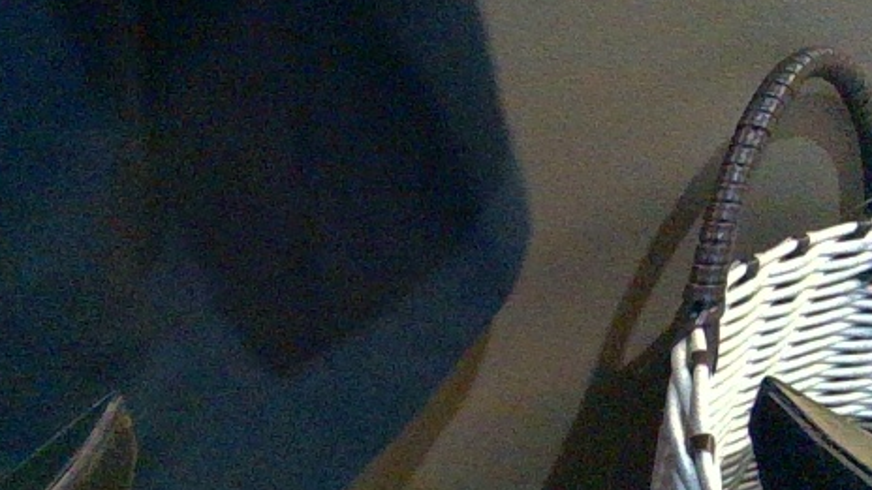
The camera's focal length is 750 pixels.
The gap from the gripper tips to the white wicker basket seen at 786,398 is around 45mm.
